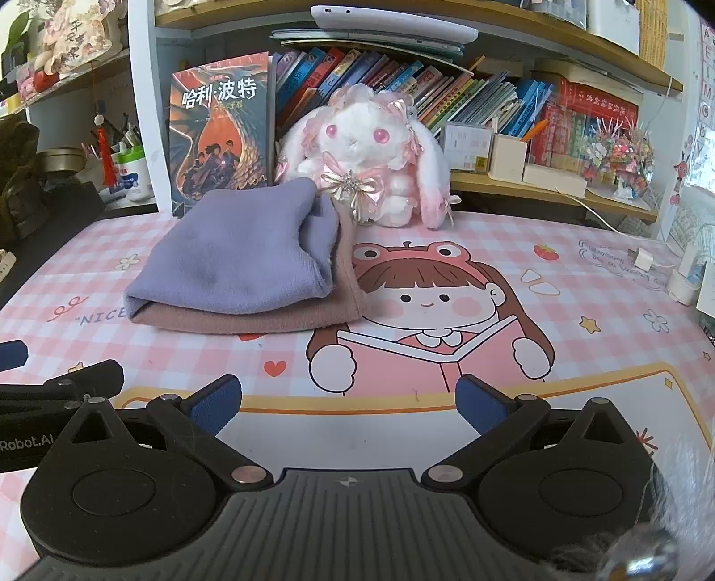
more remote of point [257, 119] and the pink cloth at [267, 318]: Point [257, 119].
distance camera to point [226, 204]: 357 mm.
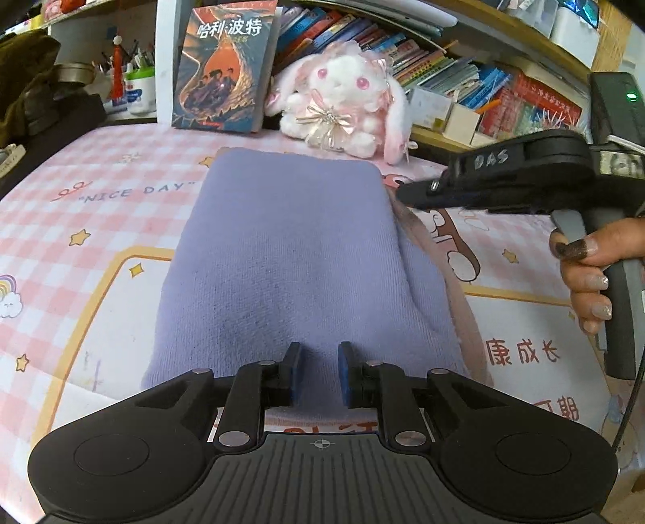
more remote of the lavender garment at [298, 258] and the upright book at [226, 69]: The upright book.
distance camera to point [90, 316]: 178 mm.
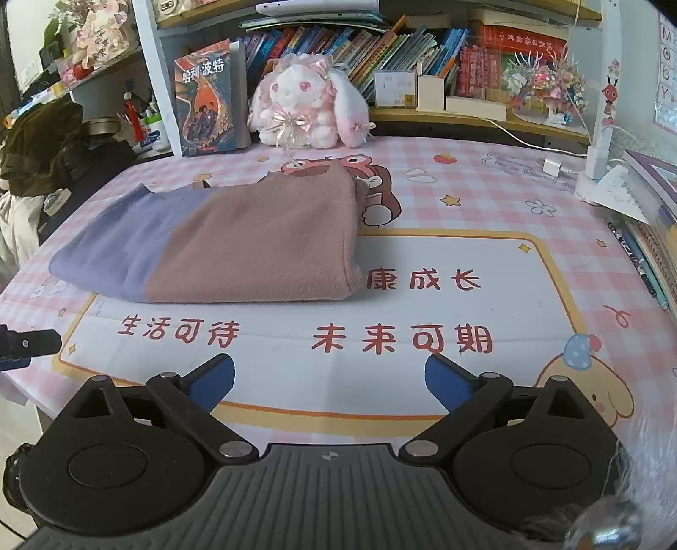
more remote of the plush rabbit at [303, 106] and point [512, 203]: The plush rabbit at [303, 106].
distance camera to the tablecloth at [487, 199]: 355 mm.
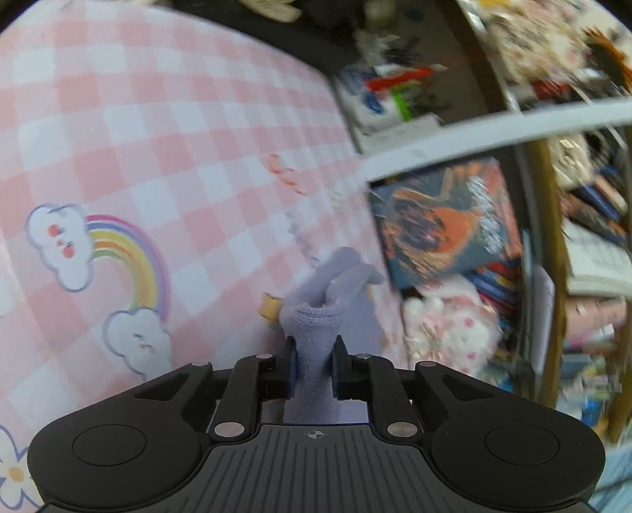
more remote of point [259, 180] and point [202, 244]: Point [259, 180].
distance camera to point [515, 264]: 513 mm.
